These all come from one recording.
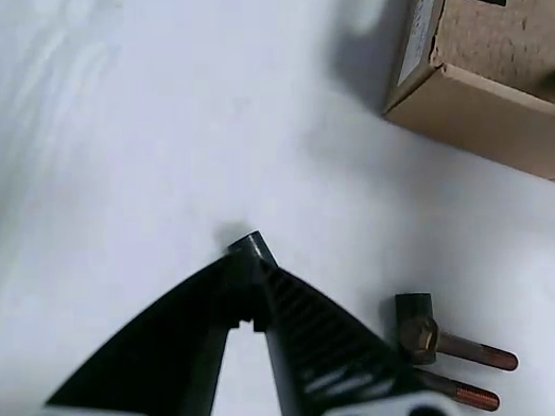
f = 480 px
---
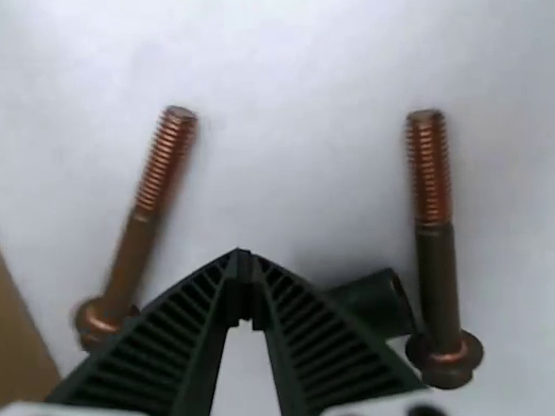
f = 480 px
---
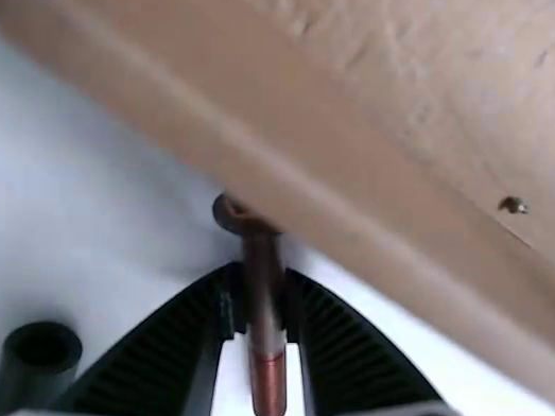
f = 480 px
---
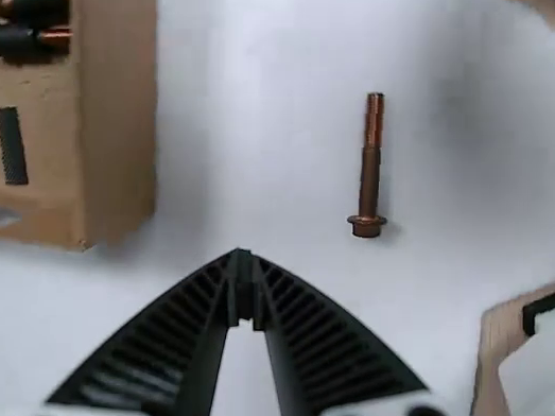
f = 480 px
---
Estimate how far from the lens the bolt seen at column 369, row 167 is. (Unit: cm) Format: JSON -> {"estimate_cm": 23.8}
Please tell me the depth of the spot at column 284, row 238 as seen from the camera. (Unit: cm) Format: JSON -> {"estimate_cm": 27.1}
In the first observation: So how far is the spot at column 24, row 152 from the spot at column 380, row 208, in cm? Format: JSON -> {"estimate_cm": 18.4}
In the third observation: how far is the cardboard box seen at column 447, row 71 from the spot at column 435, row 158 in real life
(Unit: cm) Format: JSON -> {"estimate_cm": 1.9}
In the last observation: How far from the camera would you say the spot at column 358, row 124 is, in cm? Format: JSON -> {"estimate_cm": 24.5}
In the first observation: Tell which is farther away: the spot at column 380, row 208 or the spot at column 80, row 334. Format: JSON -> {"estimate": "spot at column 380, row 208"}
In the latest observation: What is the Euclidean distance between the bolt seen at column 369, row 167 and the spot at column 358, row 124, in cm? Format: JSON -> {"estimate_cm": 2.4}
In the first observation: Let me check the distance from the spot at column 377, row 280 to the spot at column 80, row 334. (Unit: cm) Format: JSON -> {"estimate_cm": 14.7}
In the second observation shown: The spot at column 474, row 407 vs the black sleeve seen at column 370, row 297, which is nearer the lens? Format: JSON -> {"estimate": "black sleeve seen at column 370, row 297"}
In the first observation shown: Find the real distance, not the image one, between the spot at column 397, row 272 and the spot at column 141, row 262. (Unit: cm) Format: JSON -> {"estimate_cm": 13.2}
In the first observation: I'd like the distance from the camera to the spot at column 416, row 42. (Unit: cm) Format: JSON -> {"estimate_cm": 24.1}
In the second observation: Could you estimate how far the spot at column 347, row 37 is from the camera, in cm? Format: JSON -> {"estimate_cm": 11.6}
